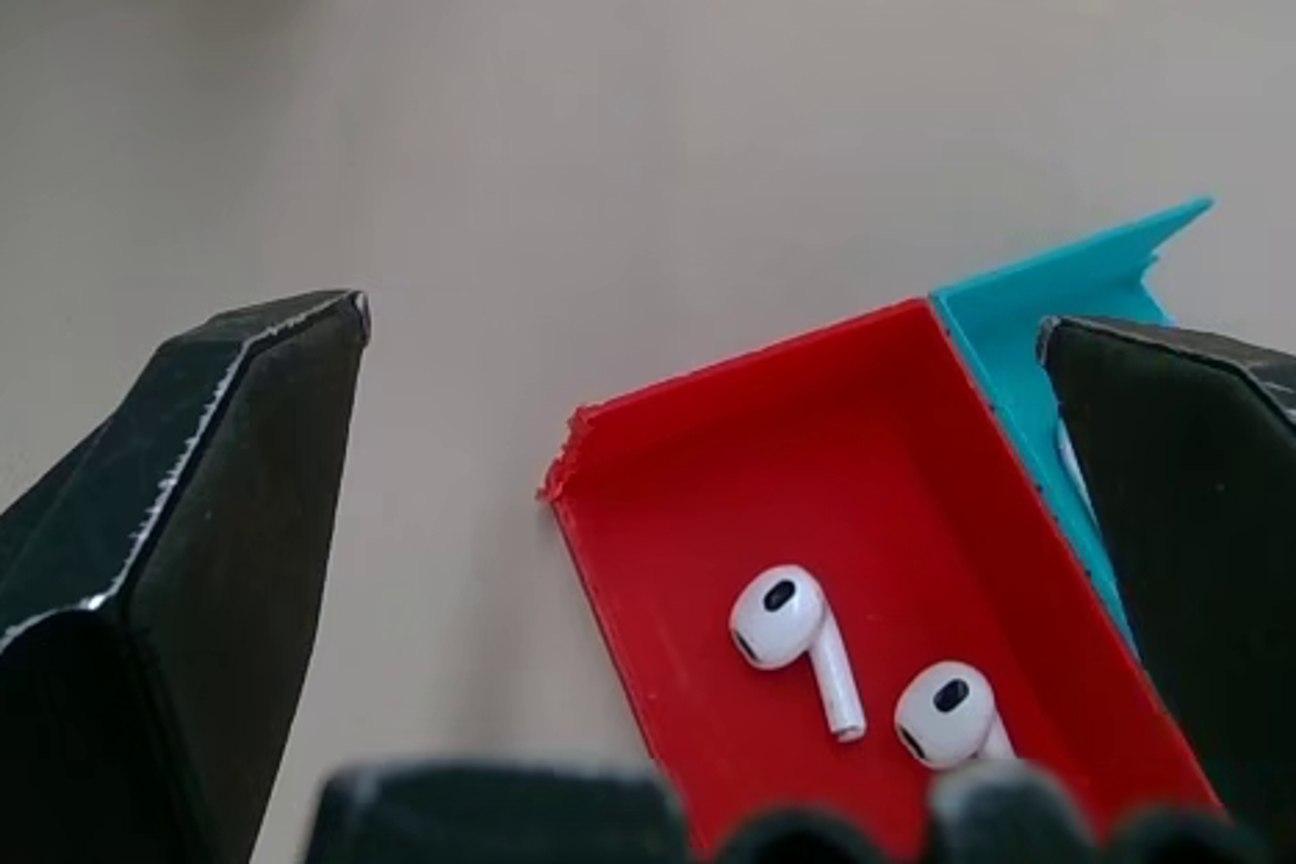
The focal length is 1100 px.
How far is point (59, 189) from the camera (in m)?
0.211
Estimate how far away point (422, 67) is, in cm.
24.1
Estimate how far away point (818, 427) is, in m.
0.211
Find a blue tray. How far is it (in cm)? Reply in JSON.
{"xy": [1095, 278], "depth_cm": 22.8}
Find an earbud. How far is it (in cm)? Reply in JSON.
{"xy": [945, 715], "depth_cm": 18.5}
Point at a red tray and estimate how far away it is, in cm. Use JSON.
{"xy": [843, 452], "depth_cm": 21.0}
